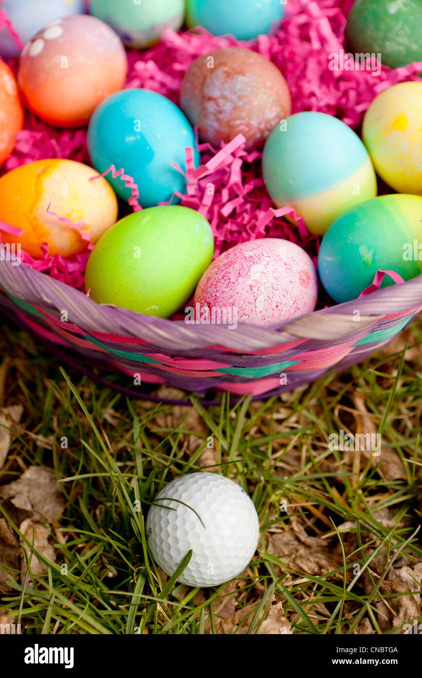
In this image, is the white golf ball narrower than 0.02 metres? True or false?
Answer:
false
i need the depth for the red easter egg at pixel (x=234, y=96)
[metres]
Answer:
0.307 metres
How wide is the orange easter egg at pixel (x=72, y=69) where the fingers would close on it (metres)?
Answer:
0.042 metres
The white golf ball — depth (metres)?
Answer:
0.252 metres
Measure the width of the blue easter egg at pixel (x=317, y=168) from the image. [metres]
Answer:
0.045 metres
